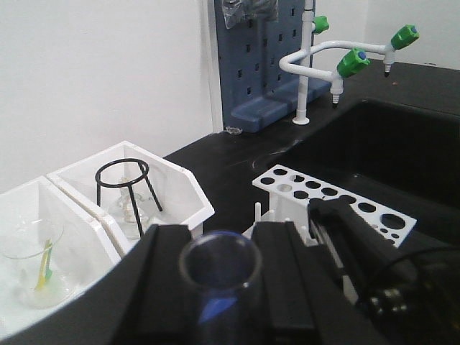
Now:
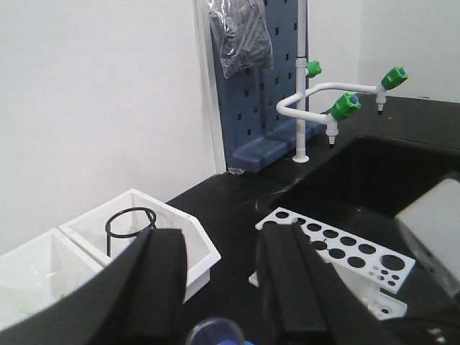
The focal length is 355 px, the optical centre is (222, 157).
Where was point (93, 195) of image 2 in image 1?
[84, 146]
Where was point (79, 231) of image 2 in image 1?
[68, 179]
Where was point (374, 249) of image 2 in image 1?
[374, 208]
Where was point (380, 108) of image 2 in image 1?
[387, 70]
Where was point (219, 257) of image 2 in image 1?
[213, 212]
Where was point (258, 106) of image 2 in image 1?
[259, 64]
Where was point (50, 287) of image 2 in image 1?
[37, 234]
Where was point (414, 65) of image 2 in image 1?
[423, 28]
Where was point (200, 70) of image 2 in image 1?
[200, 19]
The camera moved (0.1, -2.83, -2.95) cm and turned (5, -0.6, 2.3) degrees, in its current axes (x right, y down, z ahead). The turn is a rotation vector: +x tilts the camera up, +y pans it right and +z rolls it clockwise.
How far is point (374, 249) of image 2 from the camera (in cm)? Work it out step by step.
In image 1: (374, 208)
Lens distortion: small
Without the rotation = (374, 208) rotated by (-5, 0.6, -2.3) degrees = (383, 234)
Disparity in y = 234 - 249 = -15 px
Pixels from centre = 234 - 157 = 77 px
Depth = (focal length * move down - pixels from centre * move ahead) / disparity = (355 * (-2.83) - 77 * (-2.95)) / (-15) = (-1004.65 - (-227.15)) / (-15) = -777.5 / (-15) = 51.8 cm
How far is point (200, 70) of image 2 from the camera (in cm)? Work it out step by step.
In image 1: (200, 19)
Lens distortion: small
Without the rotation = (200, 19) rotated by (-5, 0.6, -2.3) degrees = (200, 55)
Disparity in y = 55 - 70 = -15 px
Pixels from centre = 55 - 157 = -102 px
Depth = (focal length * move down - pixels from centre * move ahead) / disparity = (355 * (-2.83) - (-102) * (-2.95)) / (-15) = (-1004.65 - 300.9) / (-15) = -1305.55 / (-15) = 87.0 cm
